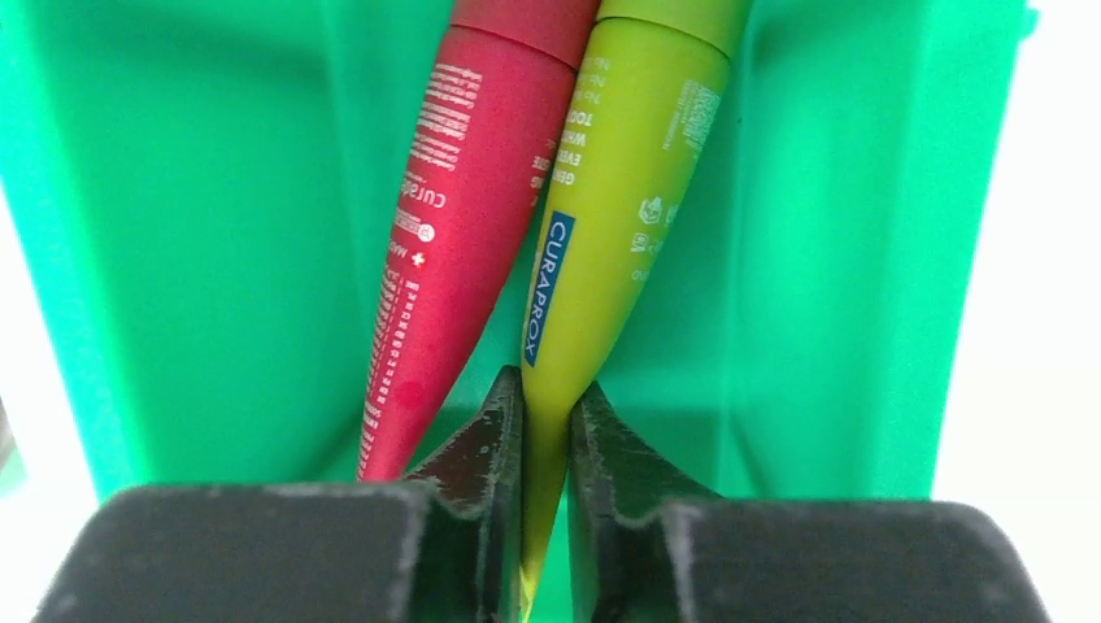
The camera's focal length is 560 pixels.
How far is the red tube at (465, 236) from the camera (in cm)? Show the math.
Real size ≈ 2.6 cm
Opposite edges: (396, 216), (517, 252)
Size in pixels = sqrt((517 - 396)^2 + (252 - 216)^2) = 126 px
Distance from the camera = focal length * real size / size in pixels = 560 * 2.6 / 126 = 11.6 cm
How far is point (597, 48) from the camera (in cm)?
10.6
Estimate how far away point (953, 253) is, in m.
0.064
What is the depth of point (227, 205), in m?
0.102
